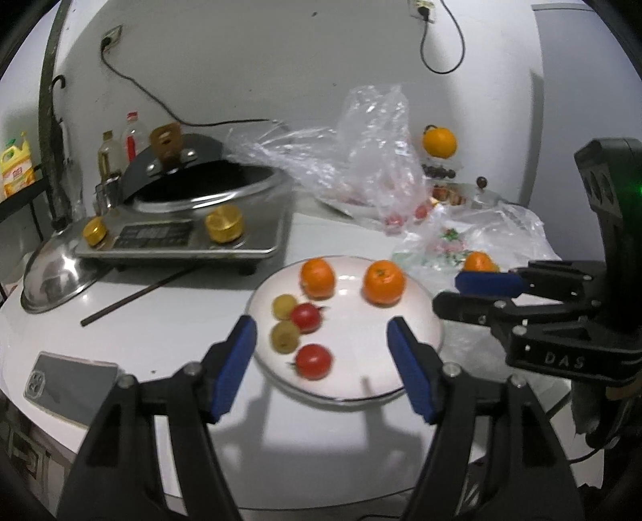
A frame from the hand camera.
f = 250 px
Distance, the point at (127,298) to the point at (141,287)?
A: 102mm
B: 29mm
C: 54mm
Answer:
B: 29mm
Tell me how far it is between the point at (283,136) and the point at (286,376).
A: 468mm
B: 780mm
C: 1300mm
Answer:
A: 468mm
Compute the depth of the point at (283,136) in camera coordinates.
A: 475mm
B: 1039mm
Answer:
A: 475mm
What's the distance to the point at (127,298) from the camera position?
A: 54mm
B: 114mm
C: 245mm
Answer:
C: 245mm
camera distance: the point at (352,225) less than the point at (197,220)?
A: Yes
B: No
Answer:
B: No
